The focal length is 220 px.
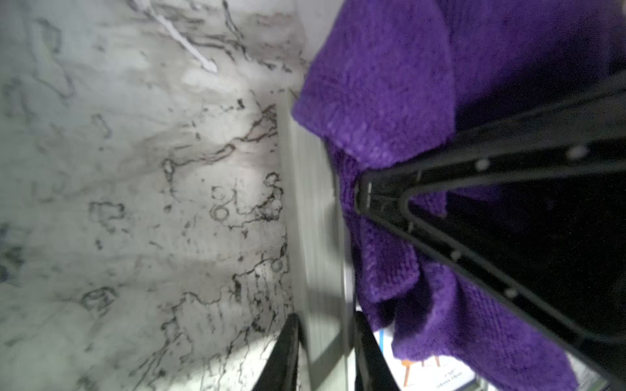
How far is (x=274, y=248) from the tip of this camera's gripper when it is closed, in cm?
3.7

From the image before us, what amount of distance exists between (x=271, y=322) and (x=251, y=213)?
4.4 cm

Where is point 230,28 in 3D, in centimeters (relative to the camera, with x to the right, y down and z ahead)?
(-2.8, -5.1, 7.1)

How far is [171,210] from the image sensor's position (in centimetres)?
7.4

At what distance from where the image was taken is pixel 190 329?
80 mm

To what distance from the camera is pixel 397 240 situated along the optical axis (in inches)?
2.68

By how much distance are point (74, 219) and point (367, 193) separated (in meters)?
0.087

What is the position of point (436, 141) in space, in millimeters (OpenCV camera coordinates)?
(29, -13, 54)

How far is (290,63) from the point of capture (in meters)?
0.080

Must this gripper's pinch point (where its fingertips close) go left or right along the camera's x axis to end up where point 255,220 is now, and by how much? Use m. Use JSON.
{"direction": "left", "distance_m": 0.023}

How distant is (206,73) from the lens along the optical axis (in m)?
0.071

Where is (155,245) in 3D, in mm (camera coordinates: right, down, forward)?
(-54, 15, 73)

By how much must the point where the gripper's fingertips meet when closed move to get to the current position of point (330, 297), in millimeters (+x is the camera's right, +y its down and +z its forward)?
(5, -16, -16)

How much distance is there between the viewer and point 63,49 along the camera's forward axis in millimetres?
59

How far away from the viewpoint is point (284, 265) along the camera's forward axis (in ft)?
0.292

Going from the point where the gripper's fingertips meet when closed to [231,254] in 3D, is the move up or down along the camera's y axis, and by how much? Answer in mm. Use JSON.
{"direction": "up", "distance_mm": 30}

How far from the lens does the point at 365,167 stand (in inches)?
2.44

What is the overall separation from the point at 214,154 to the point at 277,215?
3.1cm

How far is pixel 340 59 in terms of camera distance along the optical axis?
52 mm

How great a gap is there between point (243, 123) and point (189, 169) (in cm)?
2.3

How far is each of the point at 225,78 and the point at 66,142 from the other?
0.048 meters

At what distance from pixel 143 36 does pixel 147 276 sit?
70 mm
